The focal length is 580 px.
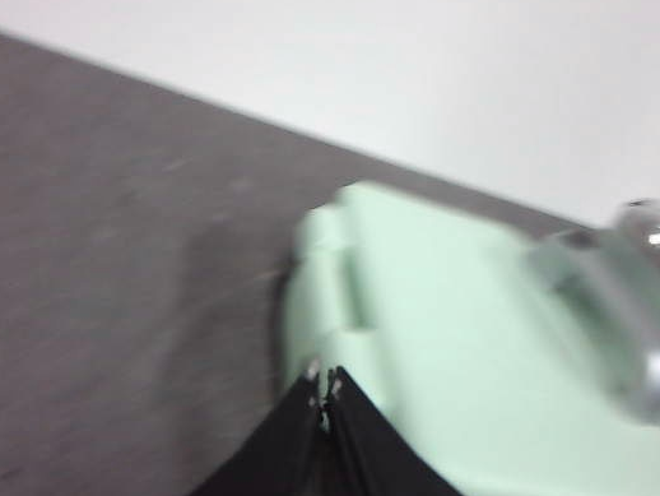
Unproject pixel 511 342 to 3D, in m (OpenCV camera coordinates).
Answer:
(0.100, 0.052, 0.321)

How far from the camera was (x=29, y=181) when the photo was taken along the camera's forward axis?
434mm

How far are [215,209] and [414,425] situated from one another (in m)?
0.312

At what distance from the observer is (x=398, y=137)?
0.765 m

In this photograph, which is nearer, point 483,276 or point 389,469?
point 389,469

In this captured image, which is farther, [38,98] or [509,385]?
[38,98]

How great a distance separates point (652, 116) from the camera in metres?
0.797

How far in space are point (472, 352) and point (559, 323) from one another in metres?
0.095

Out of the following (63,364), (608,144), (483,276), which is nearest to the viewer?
(63,364)

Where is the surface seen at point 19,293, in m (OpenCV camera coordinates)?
(-0.180, 0.027, 0.336)

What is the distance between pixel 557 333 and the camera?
1.147ft

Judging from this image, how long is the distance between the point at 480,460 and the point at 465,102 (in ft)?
1.947

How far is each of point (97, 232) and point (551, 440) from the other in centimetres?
32.0

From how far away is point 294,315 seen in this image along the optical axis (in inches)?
13.64

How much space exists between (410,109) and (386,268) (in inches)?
17.84

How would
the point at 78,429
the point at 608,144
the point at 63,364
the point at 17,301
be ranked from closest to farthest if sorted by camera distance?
the point at 78,429
the point at 63,364
the point at 17,301
the point at 608,144

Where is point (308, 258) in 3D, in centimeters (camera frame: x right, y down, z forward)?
(-1.3, 0.6, 36.0)

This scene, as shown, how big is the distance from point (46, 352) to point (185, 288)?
0.349ft

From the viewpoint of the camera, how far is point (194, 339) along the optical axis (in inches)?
14.16

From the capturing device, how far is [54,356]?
30.9 centimetres

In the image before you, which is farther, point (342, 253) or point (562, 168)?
point (562, 168)

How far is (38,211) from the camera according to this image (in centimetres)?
40.8

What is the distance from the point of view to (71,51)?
656 millimetres
